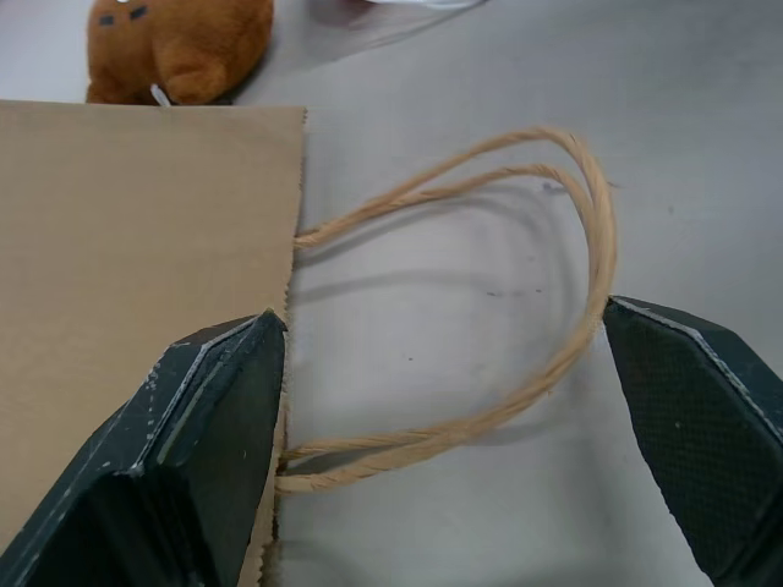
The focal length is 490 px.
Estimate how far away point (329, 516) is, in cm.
11.3
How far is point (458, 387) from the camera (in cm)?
12.2
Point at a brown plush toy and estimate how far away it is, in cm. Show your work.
Location: (193, 48)
Edge pixels: (88, 52), (263, 52)
Apparent size = 263 - 88 = 175 px
True size ≈ 7.7 cm
Depth = focal length * true size / apparent size = 490 * 7.7 / 175 = 21.6 cm
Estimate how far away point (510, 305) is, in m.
0.129
